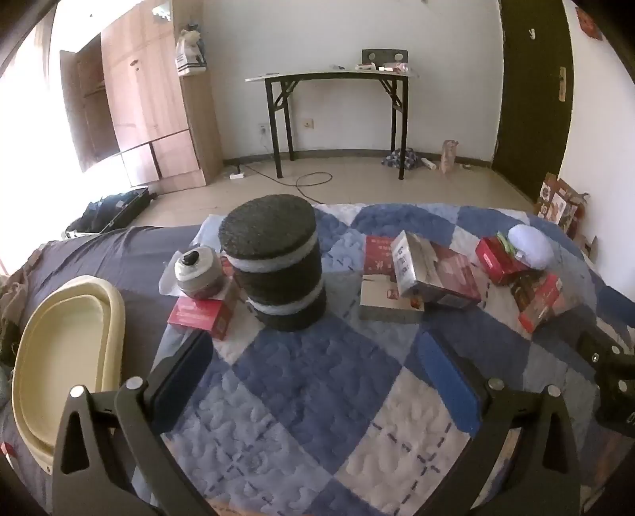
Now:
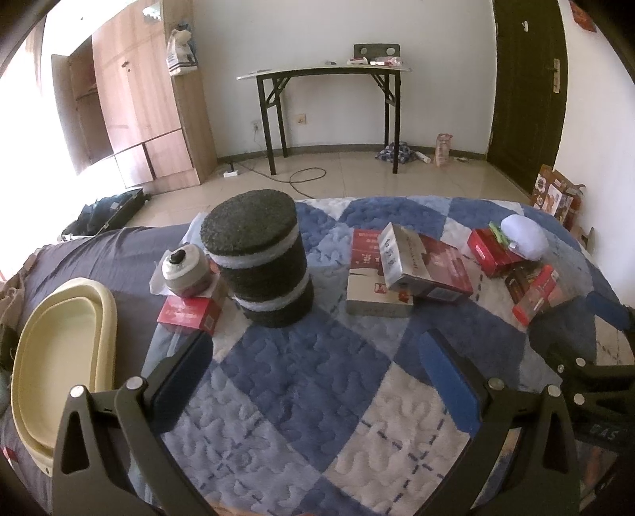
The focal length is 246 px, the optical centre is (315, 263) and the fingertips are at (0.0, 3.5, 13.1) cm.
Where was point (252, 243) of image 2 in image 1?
[272, 248]
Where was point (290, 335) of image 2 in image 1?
[303, 340]
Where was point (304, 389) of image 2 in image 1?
[316, 393]
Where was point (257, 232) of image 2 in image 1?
[277, 237]
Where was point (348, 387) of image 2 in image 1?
[359, 391]
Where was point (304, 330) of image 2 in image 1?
[317, 334]
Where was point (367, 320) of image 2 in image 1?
[379, 325]
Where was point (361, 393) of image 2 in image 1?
[372, 397]
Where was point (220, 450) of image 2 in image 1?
[230, 452]
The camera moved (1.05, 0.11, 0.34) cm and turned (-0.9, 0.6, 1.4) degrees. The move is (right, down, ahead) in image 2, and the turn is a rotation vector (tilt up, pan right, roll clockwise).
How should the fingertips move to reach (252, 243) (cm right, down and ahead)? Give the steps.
Match in image 1: (272, 248)
Lens distortion: small
Corrected for the turn = (272, 248) rotated by (0.9, -0.6, -1.4) degrees = (269, 245)
Shift in x = 269 − 252 = 17 px
Pixels from centre = 269 − 315 = -46 px
Depth = (focal length × move right − pixels from centre × move ahead) ÷ shift = (246 × 1.05 − (-46) × 0.34) ÷ 17 = (258.3 − (-15.64)) ÷ 17 = 273.94 ÷ 17 = 16.1 cm
Right of the camera = (x − centre x) × depth ÷ focal length = (252 − 315) × 16.1 ÷ 246 = -4.1 cm
Down from the camera = (y − centre y) × depth ÷ focal length = (243 − 263) × 16.1 ÷ 246 = -1.3 cm
Offset = (right, down, depth) − fingertips = (-4.1, -1.3, 16.1) − (0.0, 3.5, 13.1) = (-4.1, -4.8, 3.0) cm
Is that point where the fingertips would close? no
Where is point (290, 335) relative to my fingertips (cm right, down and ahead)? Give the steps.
Match in image 1: (303, 340)
Lens distortion: small
Corrected for the turn = (303, 340) rotated by (0.9, -0.6, -1.4) degrees = (302, 336)
Shift in x = 302 − 290 = 12 px
Pixels from centre = 302 − 315 = -13 px
Depth = (focal length × move right − pixels from centre × move ahead) ÷ shift = (246 × 1.05 − (-13) × 0.34) ÷ 12 = (258.3 − (-4.42)) ÷ 12 = 262.72 ÷ 12 = 21.9 cm
Right of the camera ≈ -2.3 cm
Down from the camera ≈ 6.7 cm
Offset = (right, down, depth) − fingertips = (-2.3, 6.7, 21.9) − (0.0, 3.5, 13.1) = (-2.3, 3.2, 8.8) cm
Is that point where the fingertips would close? no
